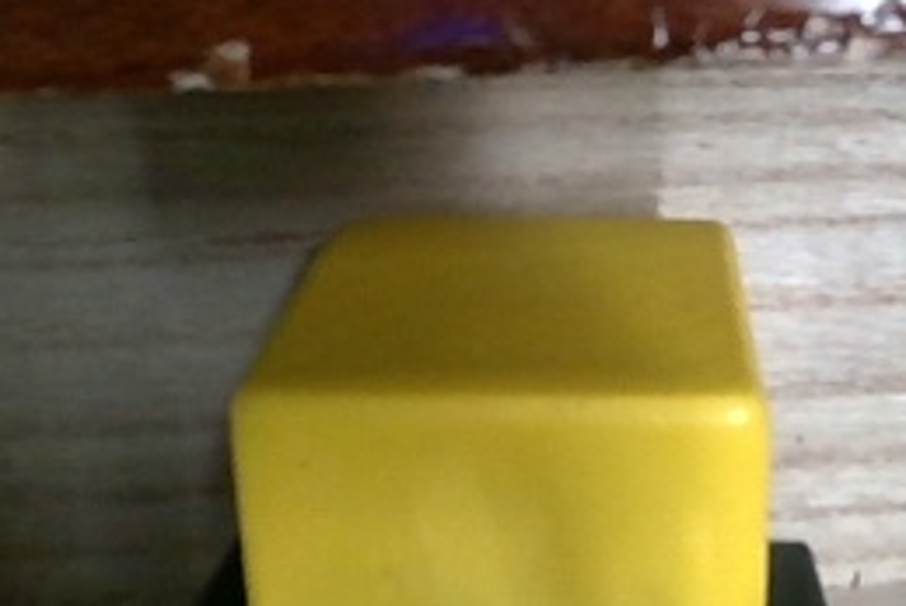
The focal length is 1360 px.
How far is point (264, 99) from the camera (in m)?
0.187
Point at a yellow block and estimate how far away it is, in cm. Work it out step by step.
Pixel: (498, 422)
Opposite edges: (243, 532), (764, 532)
Size in pixels = 764 - 243 = 521 px
Actual size ≈ 4.8 cm
Depth = focal length · actual size / size in pixels = 1360 · 4.8 / 521 = 12.5 cm
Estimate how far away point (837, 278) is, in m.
0.195
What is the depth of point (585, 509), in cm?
12.4
